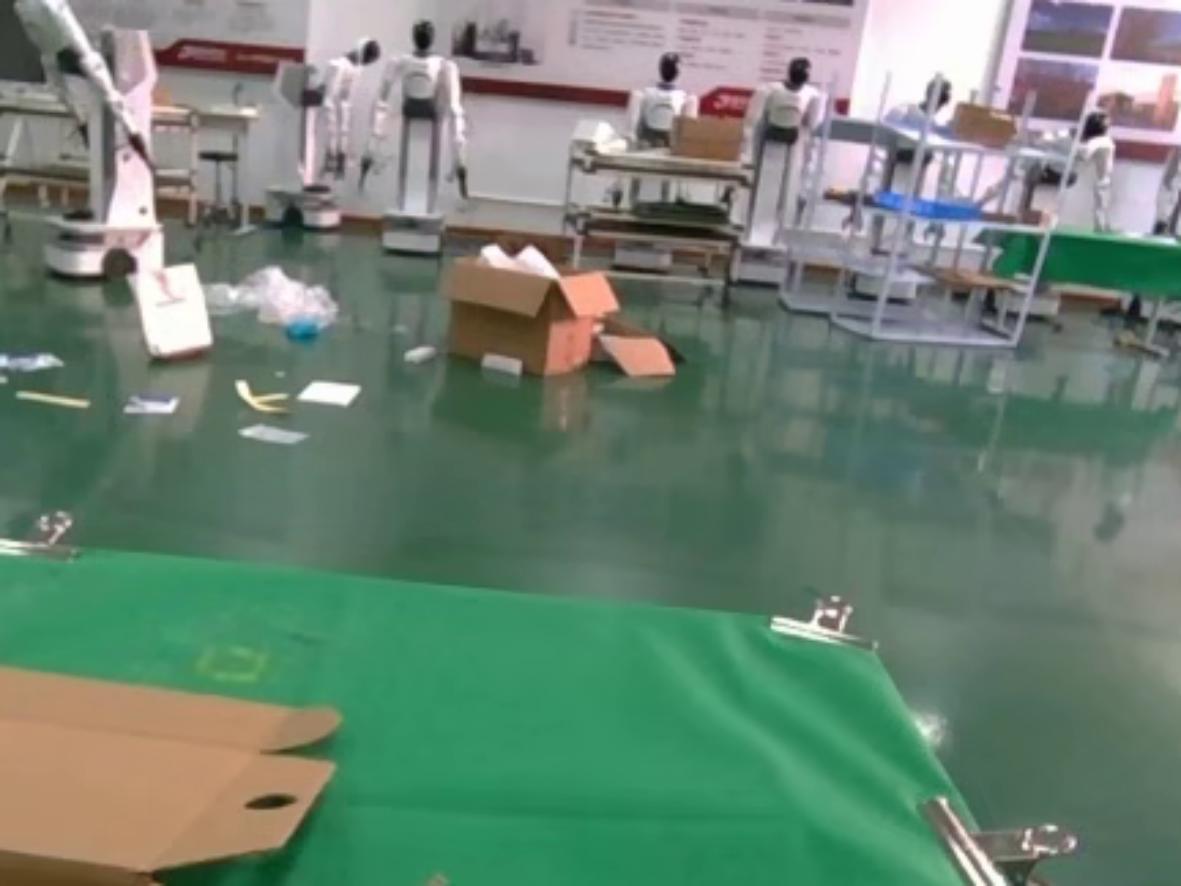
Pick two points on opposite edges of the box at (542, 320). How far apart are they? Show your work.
Physical size ~ 59.0 cm
Edges: (451, 309), (594, 327)
Size in pixels = sqrt((594 - 451)**2 + (327 - 309)**2) = 144 px
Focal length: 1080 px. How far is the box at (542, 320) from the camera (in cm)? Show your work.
Distance = focal length * physical size / size in pixels = 1080 * 59.0 / 144 = 442.5 cm
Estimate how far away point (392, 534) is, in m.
2.812
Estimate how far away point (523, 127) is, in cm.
608.9
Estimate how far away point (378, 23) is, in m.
5.978
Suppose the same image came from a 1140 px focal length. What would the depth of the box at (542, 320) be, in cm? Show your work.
Distance = focal length * physical size / size in pixels = 1140 * 59.0 / 144 = 467.1 cm
